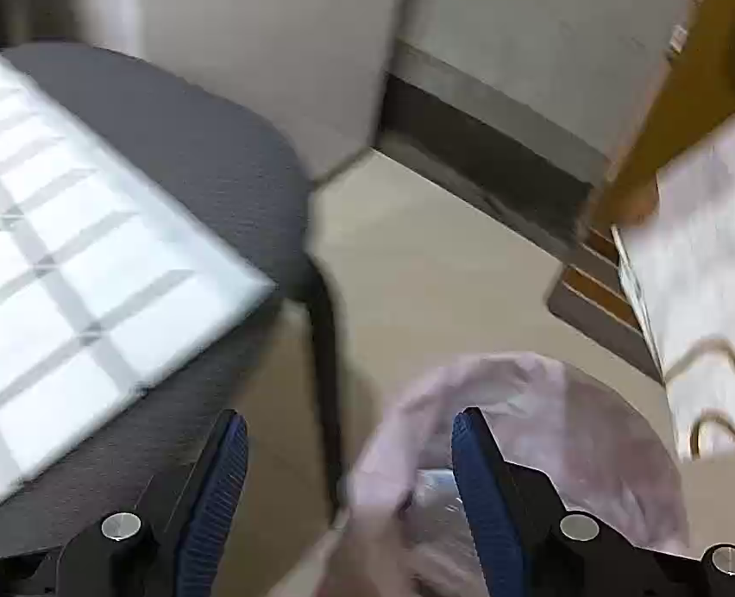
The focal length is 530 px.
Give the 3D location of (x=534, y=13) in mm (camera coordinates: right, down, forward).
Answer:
(276, -462, 749)

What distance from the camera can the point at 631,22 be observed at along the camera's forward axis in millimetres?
667

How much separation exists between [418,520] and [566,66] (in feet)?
2.424

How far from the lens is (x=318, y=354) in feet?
0.900

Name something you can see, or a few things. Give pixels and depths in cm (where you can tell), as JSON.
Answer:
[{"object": "clear plastic wrapper", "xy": [433, 507]}, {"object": "pale pink bag", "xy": [618, 455], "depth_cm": 41.5}, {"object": "grey office chair", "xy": [187, 136], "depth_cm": 22.3}]

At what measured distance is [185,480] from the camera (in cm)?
8.6

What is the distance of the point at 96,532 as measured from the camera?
0.069m

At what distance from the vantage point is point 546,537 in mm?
75

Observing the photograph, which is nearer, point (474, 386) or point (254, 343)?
point (254, 343)

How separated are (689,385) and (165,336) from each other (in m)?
0.230

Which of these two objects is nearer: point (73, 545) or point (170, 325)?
point (73, 545)

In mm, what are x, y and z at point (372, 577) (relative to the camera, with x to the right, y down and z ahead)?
(4, 173, 299)

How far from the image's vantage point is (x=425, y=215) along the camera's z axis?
0.945m

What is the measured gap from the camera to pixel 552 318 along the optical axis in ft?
2.741

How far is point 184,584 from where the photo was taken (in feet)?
0.221

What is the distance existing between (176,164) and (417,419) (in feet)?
0.841

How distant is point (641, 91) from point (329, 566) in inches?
31.26

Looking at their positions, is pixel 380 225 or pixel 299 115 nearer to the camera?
pixel 299 115
